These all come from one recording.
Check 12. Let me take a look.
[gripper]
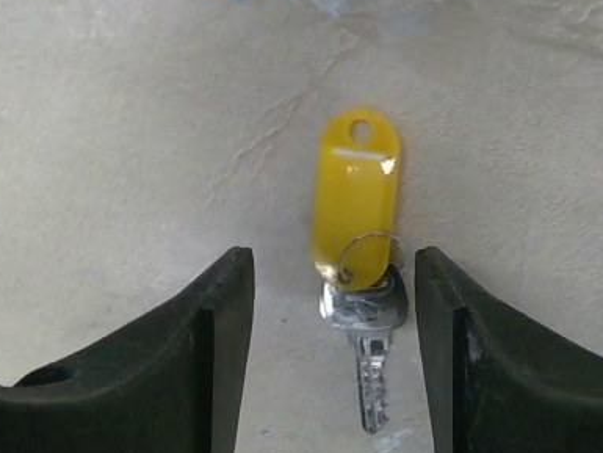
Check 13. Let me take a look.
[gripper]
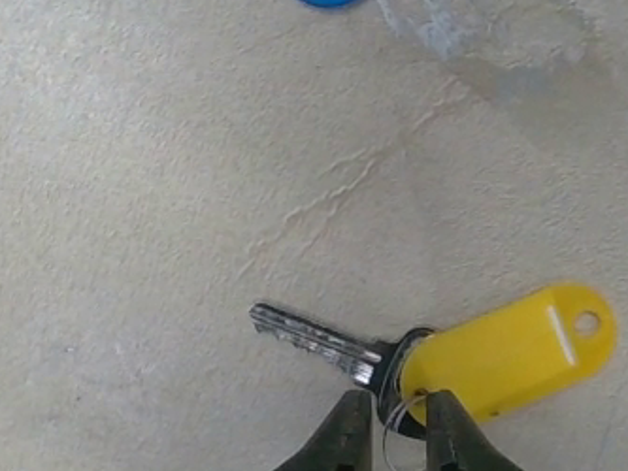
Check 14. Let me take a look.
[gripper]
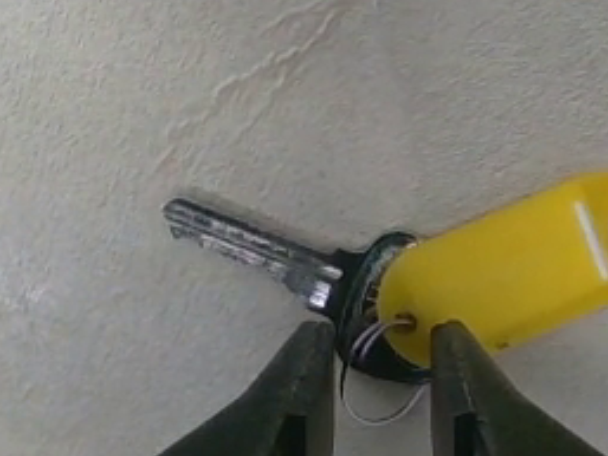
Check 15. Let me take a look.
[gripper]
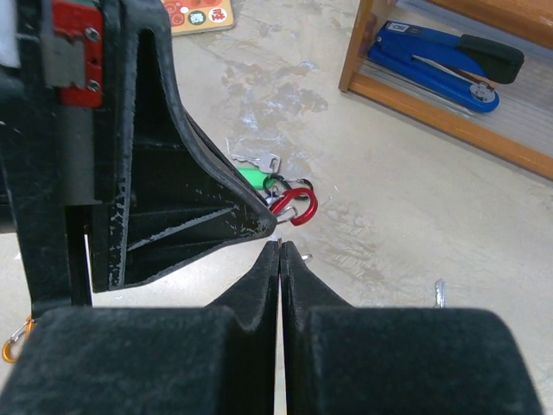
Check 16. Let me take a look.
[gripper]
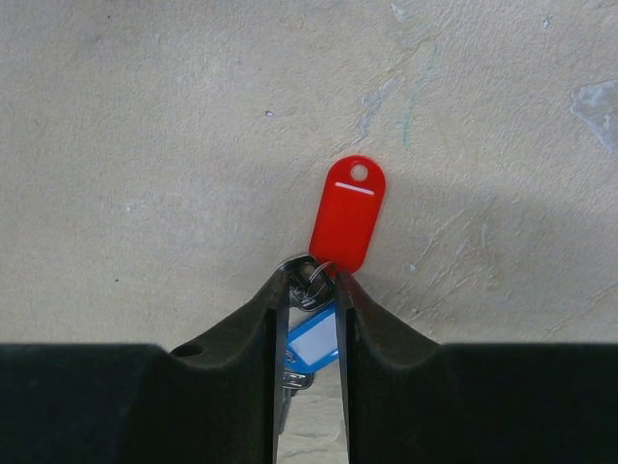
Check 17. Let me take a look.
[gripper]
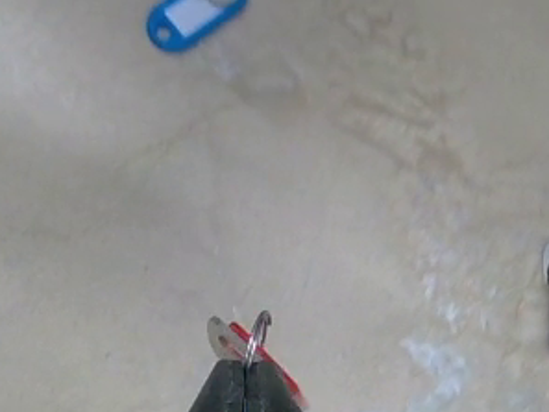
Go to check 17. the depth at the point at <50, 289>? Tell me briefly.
Maybe 278 mm.
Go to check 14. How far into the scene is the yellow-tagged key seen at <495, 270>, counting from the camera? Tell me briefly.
Roughly 149 mm from the viewpoint.
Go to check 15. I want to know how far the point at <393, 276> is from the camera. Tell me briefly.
It's about 324 mm away.
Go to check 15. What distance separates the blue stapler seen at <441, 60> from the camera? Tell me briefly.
That's 355 mm.
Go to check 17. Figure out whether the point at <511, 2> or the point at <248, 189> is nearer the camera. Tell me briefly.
The point at <248, 189> is nearer.
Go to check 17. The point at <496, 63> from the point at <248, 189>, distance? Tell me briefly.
Just about 131 mm.
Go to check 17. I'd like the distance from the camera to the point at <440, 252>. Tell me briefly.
Roughly 314 mm.
